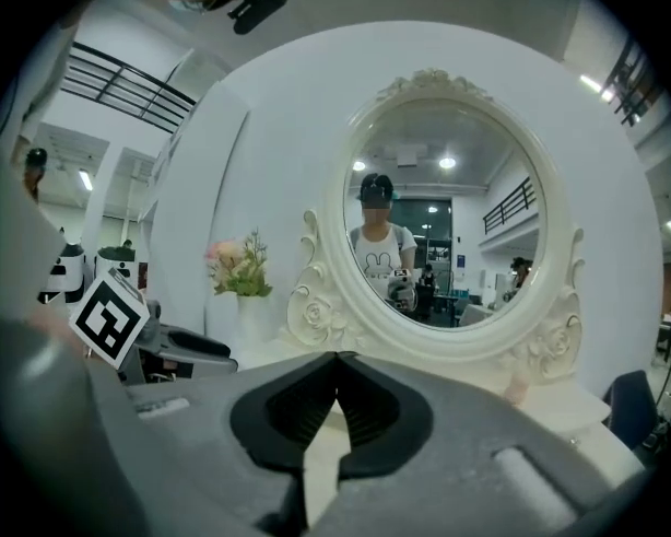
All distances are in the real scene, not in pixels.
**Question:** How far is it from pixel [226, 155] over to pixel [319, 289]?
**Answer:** around 81.8 cm

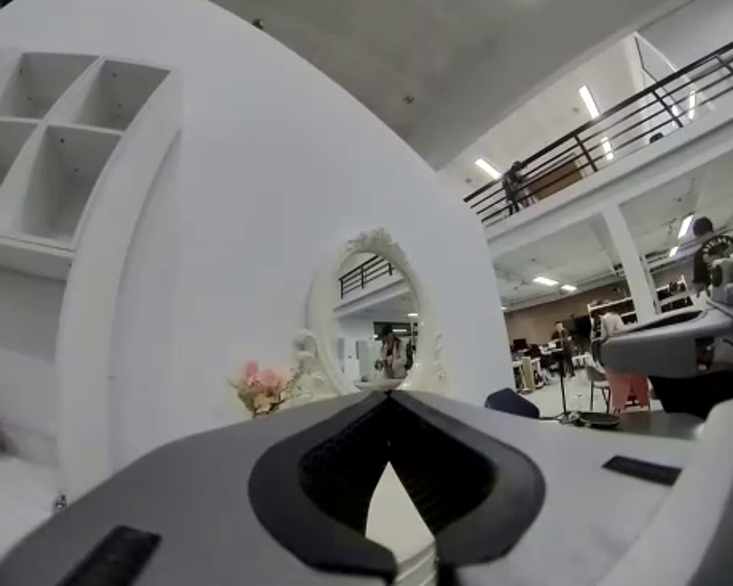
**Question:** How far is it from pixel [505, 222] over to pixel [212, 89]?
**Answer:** around 375.0 cm

